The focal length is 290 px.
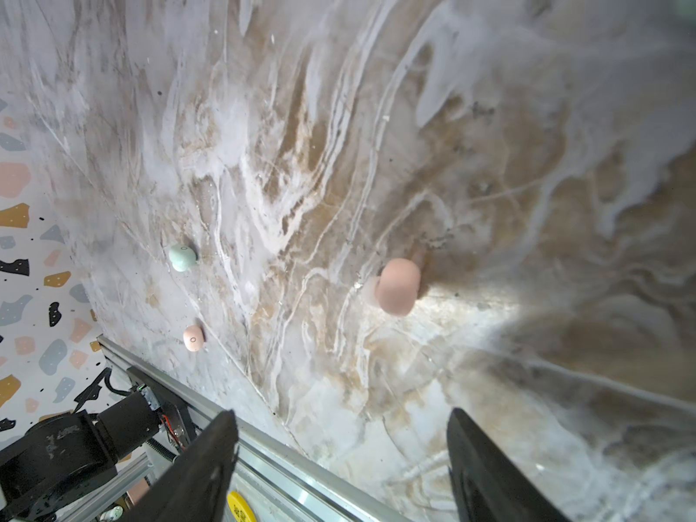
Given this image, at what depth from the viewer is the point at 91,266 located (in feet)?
1.46

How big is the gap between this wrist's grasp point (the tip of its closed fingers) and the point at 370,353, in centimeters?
4.9

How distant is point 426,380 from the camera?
4.97 inches

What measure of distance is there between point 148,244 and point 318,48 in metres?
0.25

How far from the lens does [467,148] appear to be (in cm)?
9.0

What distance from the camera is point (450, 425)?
0.09 meters

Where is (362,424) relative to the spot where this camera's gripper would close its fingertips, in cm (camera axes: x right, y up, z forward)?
(1.1, -3.4, 6.6)

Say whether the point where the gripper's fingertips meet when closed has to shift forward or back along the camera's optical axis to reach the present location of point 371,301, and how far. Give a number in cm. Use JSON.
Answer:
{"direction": "forward", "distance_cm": 3.6}

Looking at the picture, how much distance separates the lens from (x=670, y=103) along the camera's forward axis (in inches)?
2.53

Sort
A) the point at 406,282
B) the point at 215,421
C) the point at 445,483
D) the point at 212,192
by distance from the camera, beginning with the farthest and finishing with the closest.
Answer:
the point at 212,192
the point at 445,483
the point at 406,282
the point at 215,421

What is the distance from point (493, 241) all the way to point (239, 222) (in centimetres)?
13.8

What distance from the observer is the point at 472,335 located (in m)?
0.11

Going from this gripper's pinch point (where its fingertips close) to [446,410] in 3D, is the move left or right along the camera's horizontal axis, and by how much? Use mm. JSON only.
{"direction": "right", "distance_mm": 44}

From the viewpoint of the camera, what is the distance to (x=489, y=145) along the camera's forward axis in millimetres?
87

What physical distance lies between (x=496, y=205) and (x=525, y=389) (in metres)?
0.06

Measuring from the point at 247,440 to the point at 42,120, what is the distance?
45.6 cm

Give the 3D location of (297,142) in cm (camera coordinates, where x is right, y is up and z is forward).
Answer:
(-2.2, 4.9, 12.9)

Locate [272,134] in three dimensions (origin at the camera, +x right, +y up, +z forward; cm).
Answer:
(-3.6, 5.6, 13.6)

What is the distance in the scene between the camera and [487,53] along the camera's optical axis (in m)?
0.08

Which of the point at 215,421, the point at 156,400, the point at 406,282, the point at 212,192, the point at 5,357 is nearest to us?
the point at 215,421

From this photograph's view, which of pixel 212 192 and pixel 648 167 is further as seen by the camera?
pixel 212 192

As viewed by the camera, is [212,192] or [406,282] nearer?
[406,282]

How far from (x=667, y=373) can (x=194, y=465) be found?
0.12m

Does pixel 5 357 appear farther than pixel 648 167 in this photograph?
Yes

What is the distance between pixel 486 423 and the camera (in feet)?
0.38

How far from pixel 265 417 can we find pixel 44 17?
39.1 cm

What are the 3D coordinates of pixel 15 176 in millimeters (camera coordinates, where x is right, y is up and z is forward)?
(-608, 144, 517)
